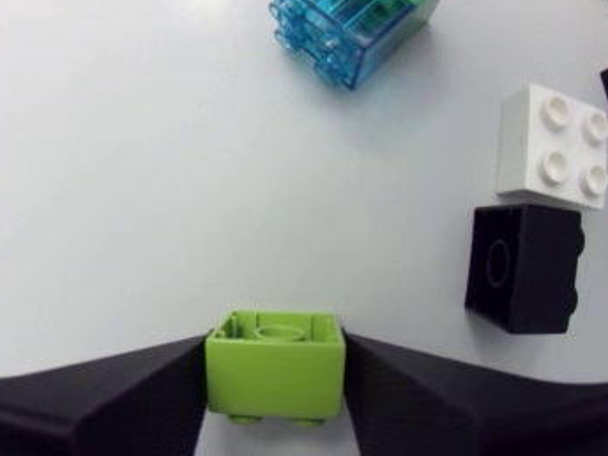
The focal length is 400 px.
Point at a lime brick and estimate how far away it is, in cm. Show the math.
Position in the image: (274, 359)
Opposite edges: (206, 364), (344, 370)
Size in the image = sqrt((344 - 206)^2 + (370 - 364)^2) = 138 px
Actual size ≈ 3.1 cm
Depth = focal length * actual size / size in the image = 400 * 3.1 / 138 = 9.0 cm
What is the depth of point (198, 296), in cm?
11.9
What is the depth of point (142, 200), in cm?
11.9
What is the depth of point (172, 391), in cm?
7.0
